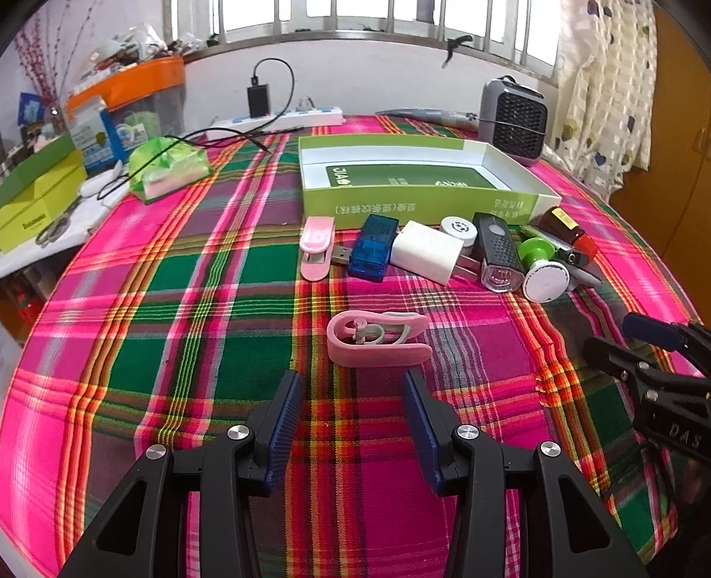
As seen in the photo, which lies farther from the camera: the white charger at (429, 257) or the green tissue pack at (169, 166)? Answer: The green tissue pack.
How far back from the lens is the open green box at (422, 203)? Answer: About 200 millimeters.
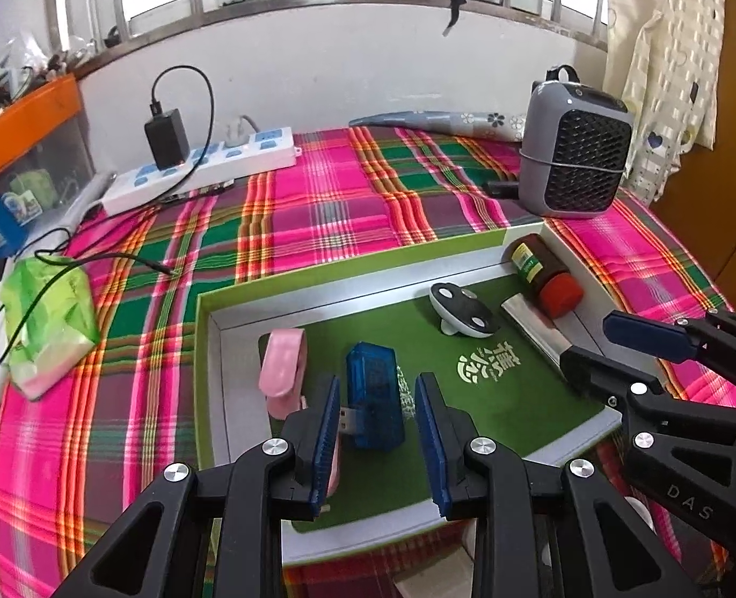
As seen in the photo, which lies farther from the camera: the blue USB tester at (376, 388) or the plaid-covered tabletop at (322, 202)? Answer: The plaid-covered tabletop.
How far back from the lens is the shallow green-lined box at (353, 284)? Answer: About 203 millimeters.
